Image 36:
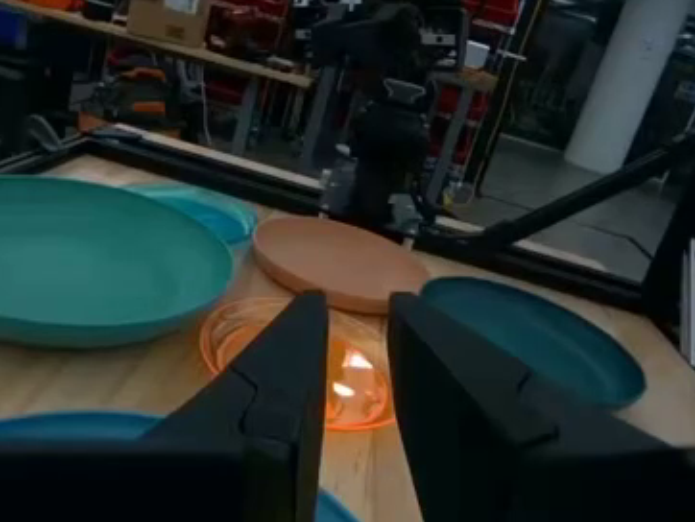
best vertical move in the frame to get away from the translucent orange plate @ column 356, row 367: up
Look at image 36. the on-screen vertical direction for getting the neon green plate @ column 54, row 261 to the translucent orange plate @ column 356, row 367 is down
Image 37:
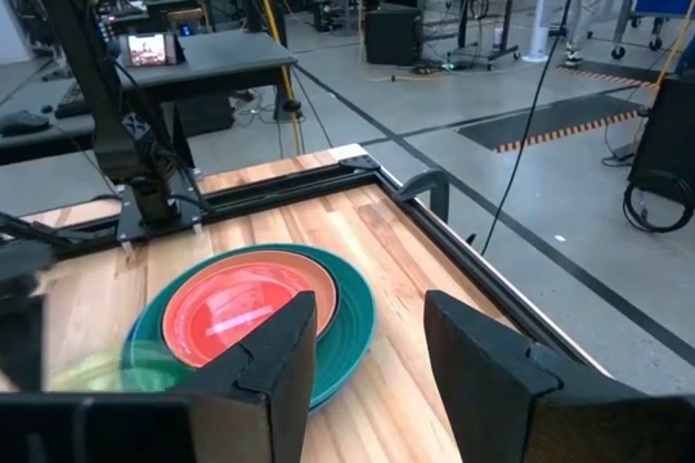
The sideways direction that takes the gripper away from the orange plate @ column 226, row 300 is right.
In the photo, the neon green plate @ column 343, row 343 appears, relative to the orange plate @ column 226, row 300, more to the right.
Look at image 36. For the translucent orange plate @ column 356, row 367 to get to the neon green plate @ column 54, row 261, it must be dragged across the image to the left.
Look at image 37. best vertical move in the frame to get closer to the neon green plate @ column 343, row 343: down
